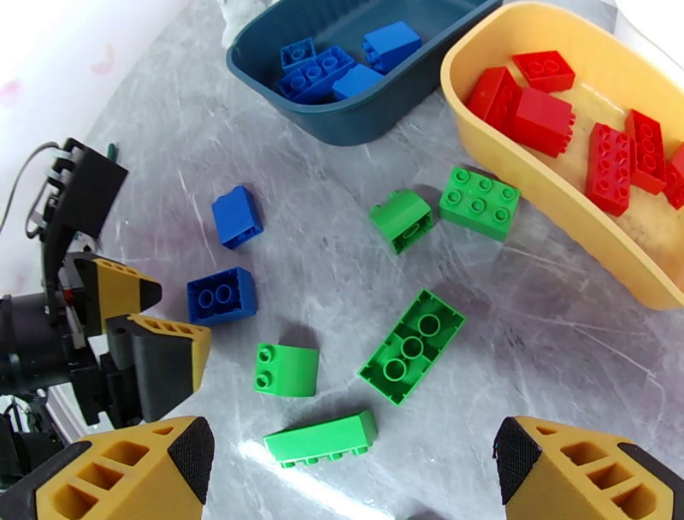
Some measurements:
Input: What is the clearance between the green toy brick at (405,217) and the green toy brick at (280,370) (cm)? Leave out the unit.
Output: 8.1
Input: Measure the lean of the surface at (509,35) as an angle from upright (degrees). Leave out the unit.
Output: 10
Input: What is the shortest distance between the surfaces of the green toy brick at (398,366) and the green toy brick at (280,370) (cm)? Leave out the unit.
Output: 3.3
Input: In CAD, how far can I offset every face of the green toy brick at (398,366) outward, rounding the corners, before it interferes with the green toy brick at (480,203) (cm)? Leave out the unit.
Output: 4.7
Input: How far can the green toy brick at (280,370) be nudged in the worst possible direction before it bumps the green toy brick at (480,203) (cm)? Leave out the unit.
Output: 11.6
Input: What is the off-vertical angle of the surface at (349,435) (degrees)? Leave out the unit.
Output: 89
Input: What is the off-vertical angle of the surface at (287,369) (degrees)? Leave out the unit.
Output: 36
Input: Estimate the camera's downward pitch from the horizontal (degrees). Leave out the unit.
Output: 68
